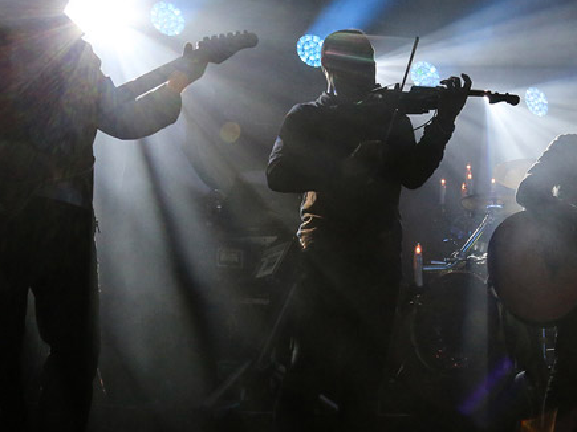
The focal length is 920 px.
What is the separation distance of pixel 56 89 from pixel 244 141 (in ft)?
23.8

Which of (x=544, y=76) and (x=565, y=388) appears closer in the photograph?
(x=565, y=388)

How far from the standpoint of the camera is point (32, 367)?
442 cm

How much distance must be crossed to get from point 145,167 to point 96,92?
485cm

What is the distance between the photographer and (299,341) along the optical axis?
3.44 m

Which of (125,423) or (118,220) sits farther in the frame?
(118,220)

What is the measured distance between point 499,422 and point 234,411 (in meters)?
1.56

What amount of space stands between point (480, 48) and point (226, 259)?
4.14m

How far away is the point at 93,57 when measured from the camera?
2.52 m

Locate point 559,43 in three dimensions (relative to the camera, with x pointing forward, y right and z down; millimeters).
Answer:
(8888, 2636, -1686)

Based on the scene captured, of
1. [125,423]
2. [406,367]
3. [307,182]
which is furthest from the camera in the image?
[406,367]

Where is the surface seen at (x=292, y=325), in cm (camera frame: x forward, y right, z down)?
(348, 2, 41)

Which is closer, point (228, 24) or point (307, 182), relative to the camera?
point (307, 182)

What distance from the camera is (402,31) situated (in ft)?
31.0

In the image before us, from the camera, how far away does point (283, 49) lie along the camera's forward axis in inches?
382

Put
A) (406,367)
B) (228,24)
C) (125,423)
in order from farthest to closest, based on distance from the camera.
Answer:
1. (228,24)
2. (406,367)
3. (125,423)

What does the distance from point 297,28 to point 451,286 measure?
4.12 metres

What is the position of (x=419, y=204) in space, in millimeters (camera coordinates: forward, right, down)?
(9960, 1429, -122)

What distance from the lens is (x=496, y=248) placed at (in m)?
4.64

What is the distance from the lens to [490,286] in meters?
5.09

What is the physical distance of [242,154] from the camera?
9394mm

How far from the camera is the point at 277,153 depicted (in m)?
3.53

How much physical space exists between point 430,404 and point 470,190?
330 centimetres
